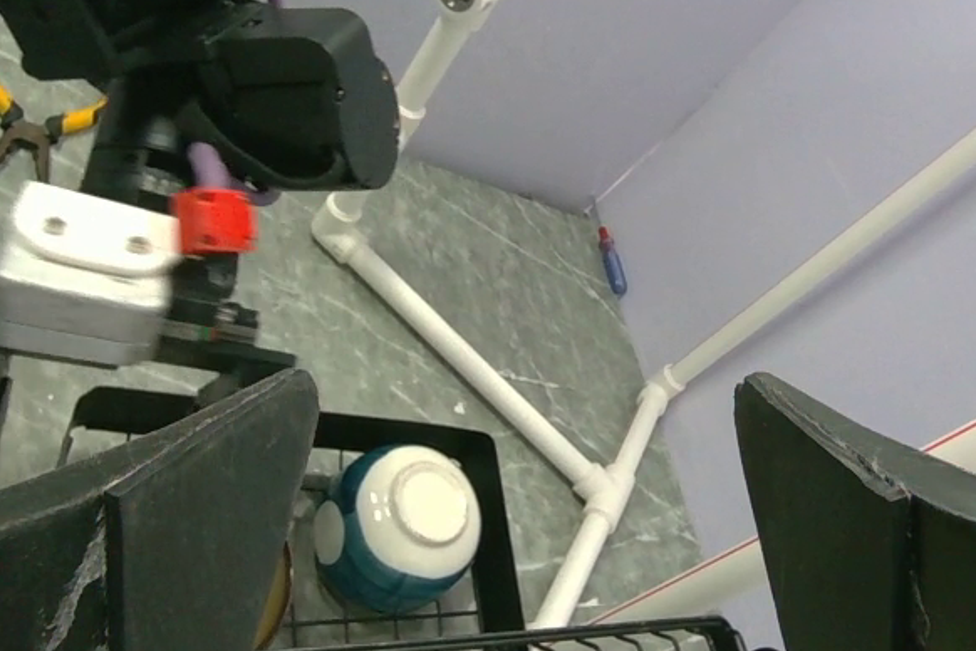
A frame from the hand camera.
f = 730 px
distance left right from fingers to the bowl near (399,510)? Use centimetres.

left 9.5 cm

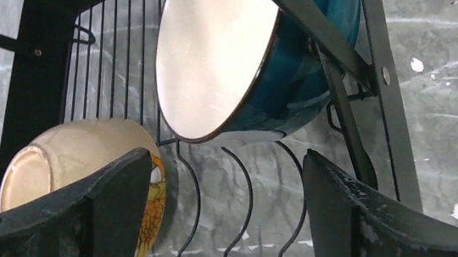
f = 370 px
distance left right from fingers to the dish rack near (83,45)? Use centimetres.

left 15.7 cm

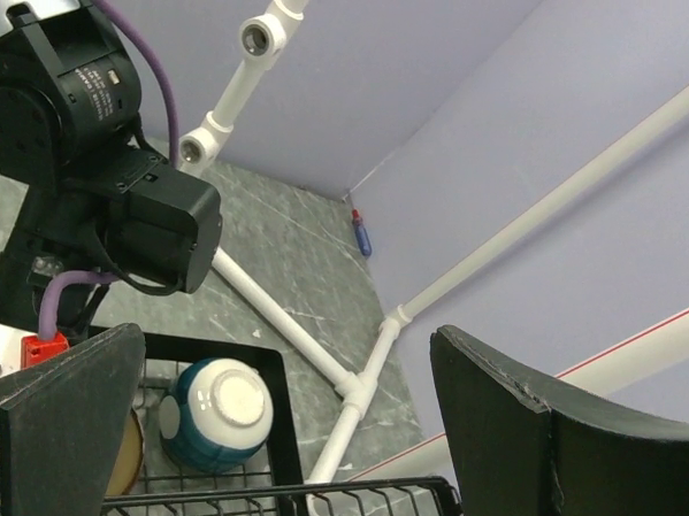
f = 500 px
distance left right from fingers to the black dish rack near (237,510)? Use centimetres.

left 6.5 cm

